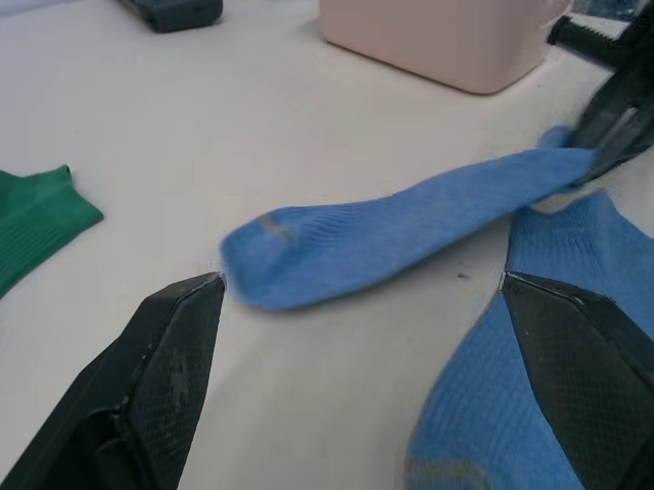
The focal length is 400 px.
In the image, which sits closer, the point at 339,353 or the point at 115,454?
the point at 115,454

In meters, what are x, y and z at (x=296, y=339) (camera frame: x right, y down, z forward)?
(-0.017, 0.044, 0.177)

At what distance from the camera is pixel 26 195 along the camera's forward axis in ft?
0.77

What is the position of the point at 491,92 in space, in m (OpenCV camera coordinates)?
(0.139, -0.132, 0.350)

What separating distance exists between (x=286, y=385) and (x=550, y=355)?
0.11 meters

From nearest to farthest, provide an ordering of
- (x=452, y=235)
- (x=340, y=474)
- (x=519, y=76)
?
(x=340, y=474) < (x=452, y=235) < (x=519, y=76)

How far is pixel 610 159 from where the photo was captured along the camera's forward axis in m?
0.20

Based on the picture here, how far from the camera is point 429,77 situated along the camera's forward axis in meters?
0.37

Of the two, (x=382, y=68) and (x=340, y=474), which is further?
(x=382, y=68)

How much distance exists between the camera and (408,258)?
191 millimetres

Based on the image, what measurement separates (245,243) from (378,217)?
7.0 cm

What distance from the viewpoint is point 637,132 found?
19.0 cm

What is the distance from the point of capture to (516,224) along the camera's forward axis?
224 millimetres

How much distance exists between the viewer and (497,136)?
12.12 inches

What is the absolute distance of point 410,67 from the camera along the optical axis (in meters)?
0.38

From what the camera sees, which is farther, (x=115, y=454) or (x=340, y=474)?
(x=340, y=474)

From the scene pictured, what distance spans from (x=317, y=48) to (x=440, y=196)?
29.9 cm

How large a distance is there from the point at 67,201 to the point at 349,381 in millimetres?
199

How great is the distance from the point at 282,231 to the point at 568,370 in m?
0.15

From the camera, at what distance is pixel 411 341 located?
176mm

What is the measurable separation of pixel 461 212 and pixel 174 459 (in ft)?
0.54

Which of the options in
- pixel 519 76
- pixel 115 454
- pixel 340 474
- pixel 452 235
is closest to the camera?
pixel 115 454

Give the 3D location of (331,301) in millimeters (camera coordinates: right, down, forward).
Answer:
(-1, 29, 192)
